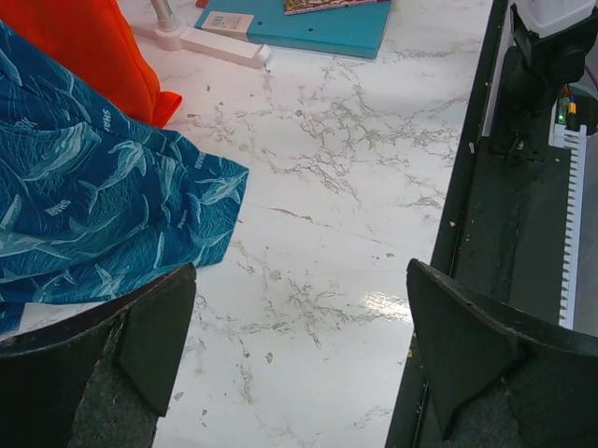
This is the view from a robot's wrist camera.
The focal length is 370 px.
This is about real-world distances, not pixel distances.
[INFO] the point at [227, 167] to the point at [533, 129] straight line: 41.1 centimetres
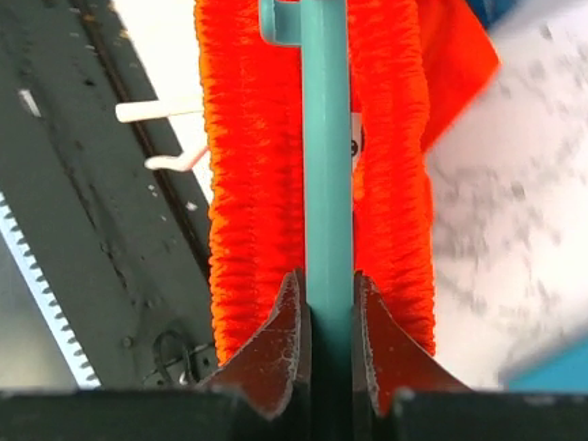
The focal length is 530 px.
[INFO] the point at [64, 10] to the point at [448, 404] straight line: 46.8 centimetres
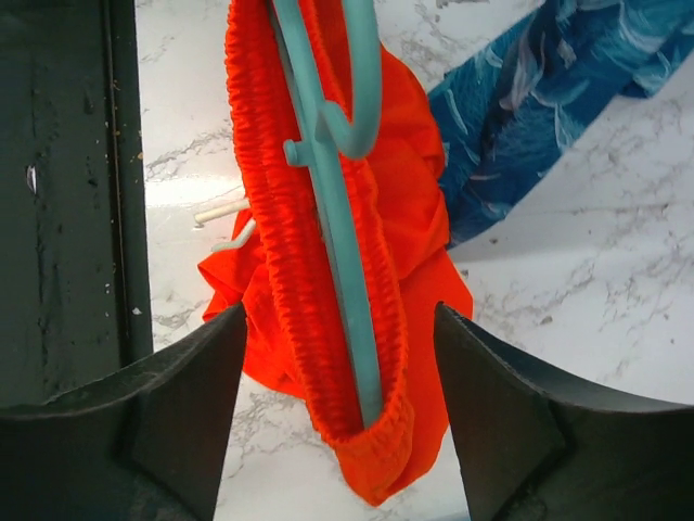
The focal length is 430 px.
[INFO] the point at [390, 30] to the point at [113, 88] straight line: 28.2 centimetres
